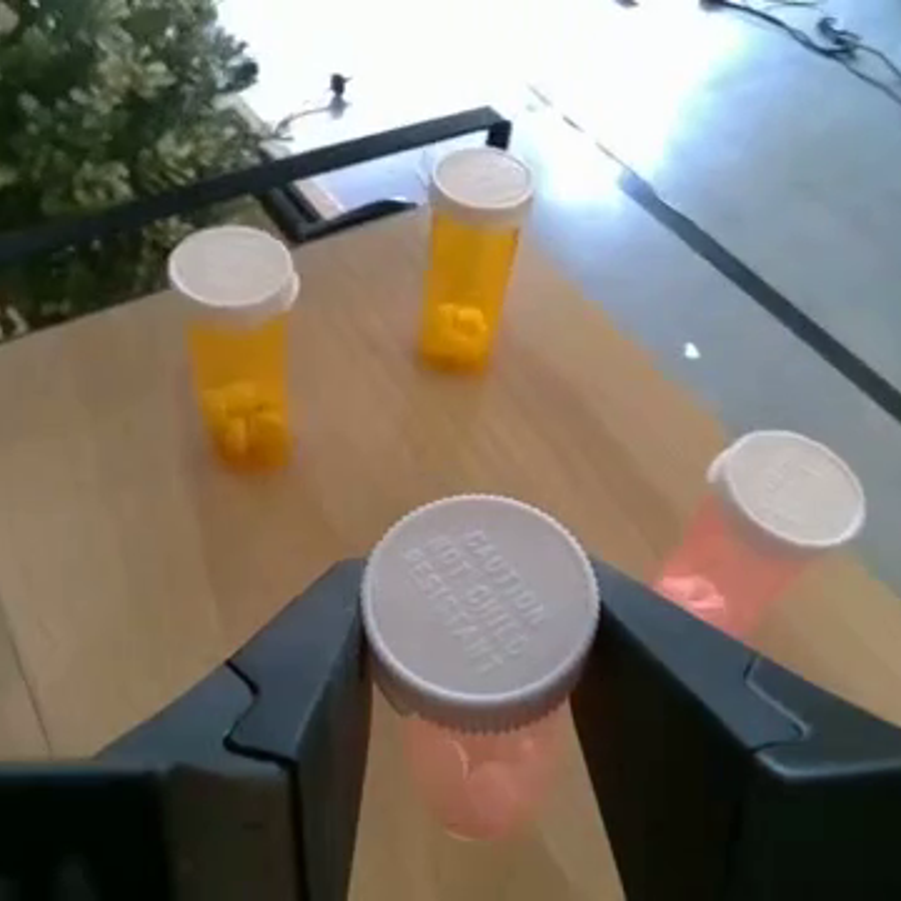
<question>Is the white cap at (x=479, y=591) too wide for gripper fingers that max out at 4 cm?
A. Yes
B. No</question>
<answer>B</answer>
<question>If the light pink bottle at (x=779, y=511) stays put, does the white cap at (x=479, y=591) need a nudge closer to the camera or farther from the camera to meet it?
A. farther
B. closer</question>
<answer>A</answer>
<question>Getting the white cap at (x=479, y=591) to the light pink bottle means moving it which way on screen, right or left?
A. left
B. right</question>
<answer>B</answer>
